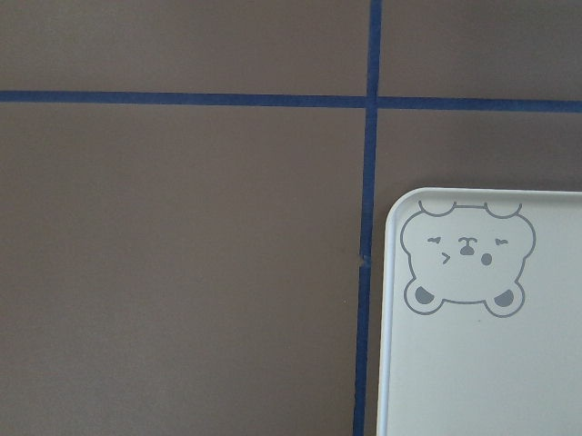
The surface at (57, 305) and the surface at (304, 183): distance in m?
roughly 0.249 m
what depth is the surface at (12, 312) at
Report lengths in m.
roughly 0.385 m
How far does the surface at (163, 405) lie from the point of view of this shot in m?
roughly 0.386 m
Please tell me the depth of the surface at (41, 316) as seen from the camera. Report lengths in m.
roughly 0.384 m
